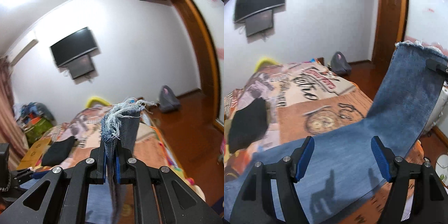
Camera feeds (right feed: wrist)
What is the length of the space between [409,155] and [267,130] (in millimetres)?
479

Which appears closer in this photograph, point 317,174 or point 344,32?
point 317,174

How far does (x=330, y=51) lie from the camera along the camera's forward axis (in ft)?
5.34

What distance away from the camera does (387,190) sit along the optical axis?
160mm

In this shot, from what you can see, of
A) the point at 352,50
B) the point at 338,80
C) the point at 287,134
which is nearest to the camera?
the point at 287,134

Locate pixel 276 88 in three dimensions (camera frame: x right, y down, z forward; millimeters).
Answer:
(-369, -144, 567)

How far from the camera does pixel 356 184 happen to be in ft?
0.55

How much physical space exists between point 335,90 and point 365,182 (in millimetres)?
419

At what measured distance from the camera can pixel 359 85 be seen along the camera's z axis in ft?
4.91

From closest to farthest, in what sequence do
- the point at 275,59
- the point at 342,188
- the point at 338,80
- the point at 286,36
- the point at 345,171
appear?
the point at 342,188, the point at 345,171, the point at 338,80, the point at 286,36, the point at 275,59

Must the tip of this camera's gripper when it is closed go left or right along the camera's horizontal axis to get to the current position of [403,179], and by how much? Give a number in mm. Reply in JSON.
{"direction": "right", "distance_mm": 34}

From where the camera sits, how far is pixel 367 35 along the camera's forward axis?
1.70 m

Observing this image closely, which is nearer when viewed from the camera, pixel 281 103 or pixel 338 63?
pixel 281 103

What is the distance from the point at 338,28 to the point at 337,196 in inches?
77.31

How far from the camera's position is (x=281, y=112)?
1.206 feet

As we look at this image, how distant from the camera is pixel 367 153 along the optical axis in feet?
0.72

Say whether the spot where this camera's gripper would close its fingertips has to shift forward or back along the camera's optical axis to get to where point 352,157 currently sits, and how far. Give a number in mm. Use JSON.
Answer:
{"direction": "forward", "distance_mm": 82}

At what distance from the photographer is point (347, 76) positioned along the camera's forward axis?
1696 millimetres

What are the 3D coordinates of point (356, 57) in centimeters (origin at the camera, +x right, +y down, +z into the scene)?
(42.5, -115.8, 199.6)

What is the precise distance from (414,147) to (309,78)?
22.58 inches

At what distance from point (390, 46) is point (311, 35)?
1.40 meters

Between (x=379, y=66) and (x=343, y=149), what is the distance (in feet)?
7.33

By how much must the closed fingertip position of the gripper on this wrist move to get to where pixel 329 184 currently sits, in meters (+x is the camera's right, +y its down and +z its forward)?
(-0.023, 0.105, 0.036)

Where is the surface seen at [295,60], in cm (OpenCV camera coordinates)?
(-64.0, -79.3, 141.0)

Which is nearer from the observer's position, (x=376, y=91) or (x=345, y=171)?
(x=345, y=171)

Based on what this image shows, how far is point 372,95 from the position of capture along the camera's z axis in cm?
133.4

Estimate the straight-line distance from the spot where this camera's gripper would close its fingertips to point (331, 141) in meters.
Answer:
0.12
